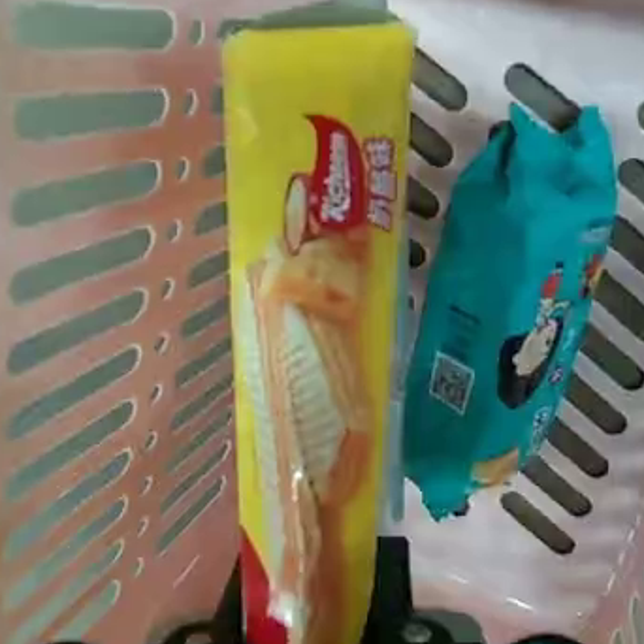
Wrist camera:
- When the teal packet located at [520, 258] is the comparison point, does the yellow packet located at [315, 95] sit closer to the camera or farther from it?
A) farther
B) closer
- B)
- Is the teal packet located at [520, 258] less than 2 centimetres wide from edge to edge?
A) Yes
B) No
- B)
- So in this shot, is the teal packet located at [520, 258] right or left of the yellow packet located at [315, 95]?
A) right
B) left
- A)
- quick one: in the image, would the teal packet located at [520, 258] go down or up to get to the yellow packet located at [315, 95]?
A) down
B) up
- B)
